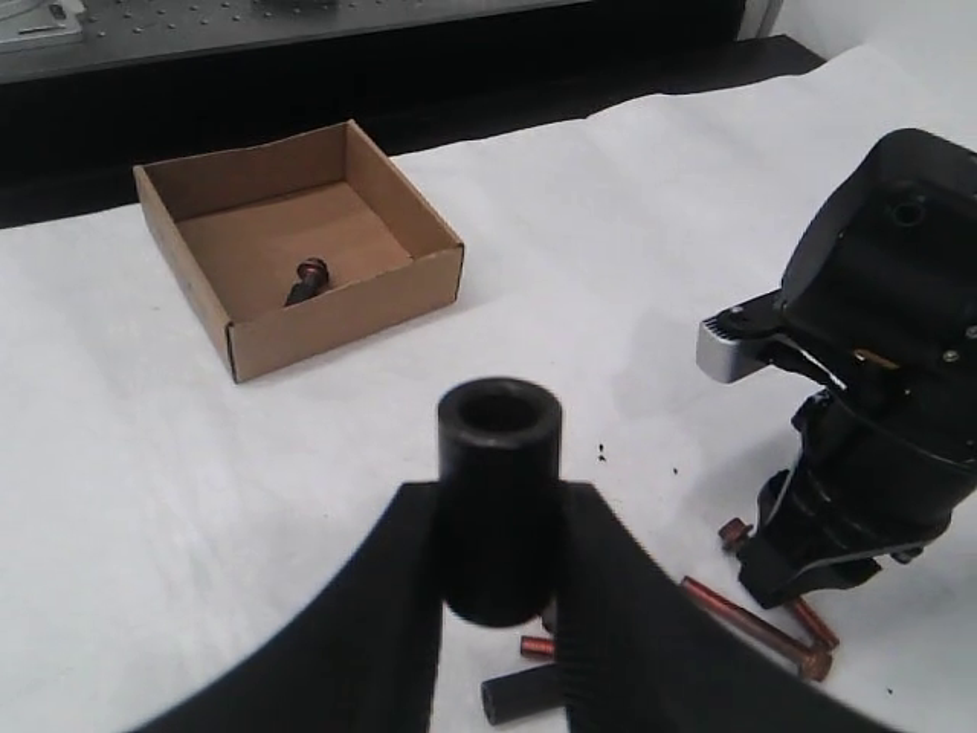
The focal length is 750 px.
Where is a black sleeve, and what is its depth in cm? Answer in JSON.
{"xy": [501, 449], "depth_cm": 9.6}
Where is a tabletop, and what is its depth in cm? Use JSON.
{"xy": [183, 504], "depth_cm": 37.2}
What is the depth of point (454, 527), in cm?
10.4
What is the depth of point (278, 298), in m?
0.472
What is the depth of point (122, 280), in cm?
46.6
